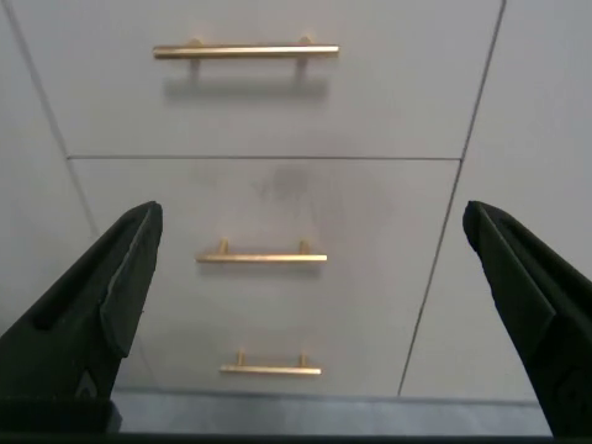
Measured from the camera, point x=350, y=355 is 656mm away.
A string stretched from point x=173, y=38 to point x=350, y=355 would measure 525mm.
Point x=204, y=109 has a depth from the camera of 380mm.
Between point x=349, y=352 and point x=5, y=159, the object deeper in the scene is point x=349, y=352.
